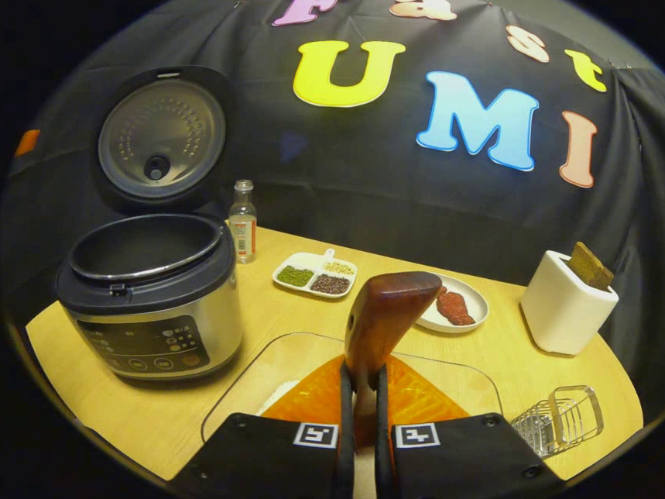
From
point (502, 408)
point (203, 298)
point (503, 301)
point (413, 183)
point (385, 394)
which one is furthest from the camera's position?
point (413, 183)

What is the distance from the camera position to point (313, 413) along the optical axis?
0.077m

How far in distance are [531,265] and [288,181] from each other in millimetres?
851

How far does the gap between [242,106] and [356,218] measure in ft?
1.857

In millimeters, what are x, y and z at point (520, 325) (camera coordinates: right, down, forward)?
(393, 186, 392)

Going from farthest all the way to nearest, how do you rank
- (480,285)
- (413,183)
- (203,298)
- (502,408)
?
(413,183) > (480,285) > (502,408) > (203,298)

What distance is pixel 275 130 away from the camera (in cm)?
65.9

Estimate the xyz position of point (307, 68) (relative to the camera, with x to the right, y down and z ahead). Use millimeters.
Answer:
(-101, -619, 561)

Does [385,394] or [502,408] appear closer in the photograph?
[385,394]

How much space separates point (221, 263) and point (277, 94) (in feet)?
2.209

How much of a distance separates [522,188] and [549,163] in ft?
0.495

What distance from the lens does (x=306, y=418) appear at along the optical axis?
7.3 cm

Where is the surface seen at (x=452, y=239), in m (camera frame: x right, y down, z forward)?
(0.351, -0.034, 0.671)

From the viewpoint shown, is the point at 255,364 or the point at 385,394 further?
the point at 255,364

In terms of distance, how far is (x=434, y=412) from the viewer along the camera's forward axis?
70mm

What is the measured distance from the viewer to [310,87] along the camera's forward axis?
1.914ft

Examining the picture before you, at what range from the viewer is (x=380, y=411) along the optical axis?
0.074 meters

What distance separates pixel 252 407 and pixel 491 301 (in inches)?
21.38

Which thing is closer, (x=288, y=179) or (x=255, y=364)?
(x=255, y=364)

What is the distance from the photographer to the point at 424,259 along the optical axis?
0.713 m

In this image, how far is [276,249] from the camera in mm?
666

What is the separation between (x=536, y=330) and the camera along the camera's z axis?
34.0 centimetres

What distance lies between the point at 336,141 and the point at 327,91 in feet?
0.605
